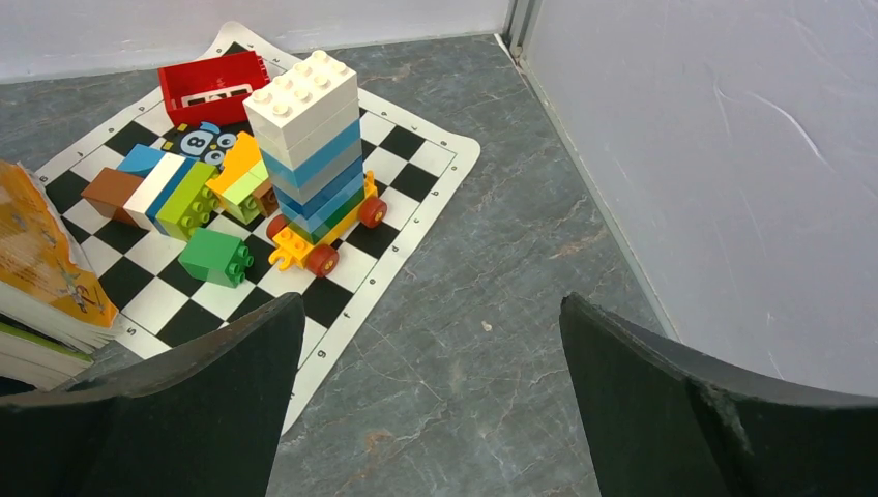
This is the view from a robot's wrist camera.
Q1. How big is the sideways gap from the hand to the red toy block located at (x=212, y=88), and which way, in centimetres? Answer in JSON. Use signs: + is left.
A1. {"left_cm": 23.8}

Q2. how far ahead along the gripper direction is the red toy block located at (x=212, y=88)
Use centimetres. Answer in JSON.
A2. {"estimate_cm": 35.1}

